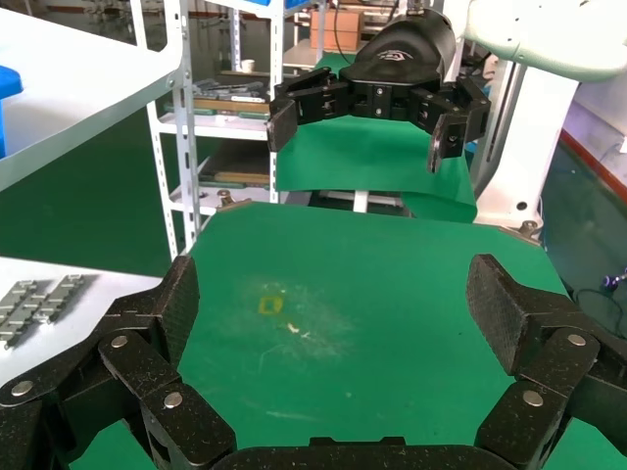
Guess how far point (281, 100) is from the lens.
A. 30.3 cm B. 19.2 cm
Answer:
A
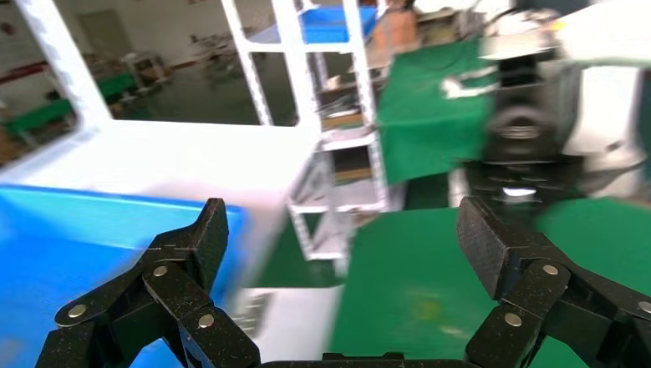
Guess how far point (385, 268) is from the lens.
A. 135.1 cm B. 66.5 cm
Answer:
B
